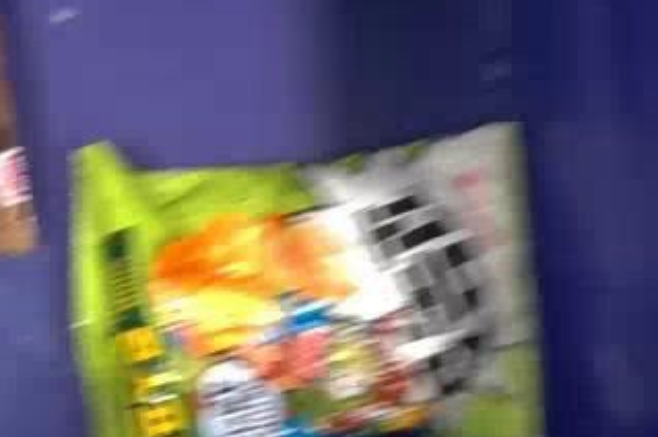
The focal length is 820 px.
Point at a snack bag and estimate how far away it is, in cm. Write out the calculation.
Pixel: (269, 308)
Edges: (75, 320), (531, 281)
Apparent size = sqrt((531 - 75)**2 + (320 - 281)**2) = 458 px
Actual size ~ 23.0 cm
Distance from the camera = focal length * actual size / apparent size = 820 * 23.0 / 458 = 41.2 cm
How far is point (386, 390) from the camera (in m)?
0.40
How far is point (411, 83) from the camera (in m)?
0.44
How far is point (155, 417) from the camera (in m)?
0.38
